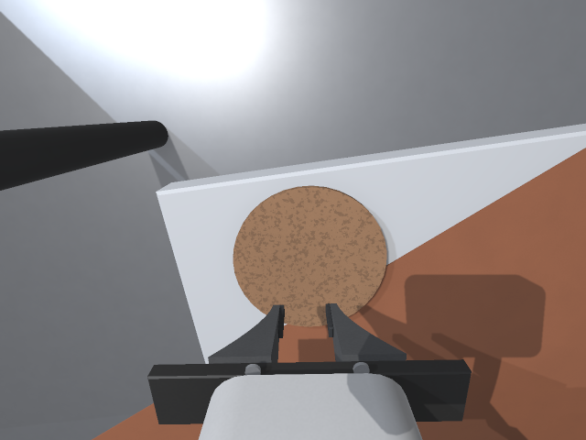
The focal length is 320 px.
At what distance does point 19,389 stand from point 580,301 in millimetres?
2020

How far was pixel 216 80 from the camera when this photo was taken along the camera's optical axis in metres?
1.025

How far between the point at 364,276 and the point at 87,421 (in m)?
1.899

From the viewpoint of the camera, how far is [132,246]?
1.214m

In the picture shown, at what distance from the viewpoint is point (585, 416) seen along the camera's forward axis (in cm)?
23.8

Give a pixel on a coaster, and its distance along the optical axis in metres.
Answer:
(309, 254), 0.190 metres

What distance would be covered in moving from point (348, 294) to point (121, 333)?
1441 mm

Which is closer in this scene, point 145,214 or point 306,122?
point 306,122

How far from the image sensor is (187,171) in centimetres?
112.1

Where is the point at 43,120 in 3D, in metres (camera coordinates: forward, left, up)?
(1.065, 0.837, 0.333)

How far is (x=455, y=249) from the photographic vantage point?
0.193 meters

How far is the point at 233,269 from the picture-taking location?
199mm

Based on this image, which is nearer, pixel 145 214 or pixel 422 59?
pixel 422 59

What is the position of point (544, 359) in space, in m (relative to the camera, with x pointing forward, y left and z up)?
(0.221, -0.175, -0.097)

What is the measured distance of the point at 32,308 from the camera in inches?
51.32

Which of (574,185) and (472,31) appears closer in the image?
(574,185)

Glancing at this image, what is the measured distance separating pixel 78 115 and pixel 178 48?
16.08 inches

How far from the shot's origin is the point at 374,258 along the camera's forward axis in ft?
0.626
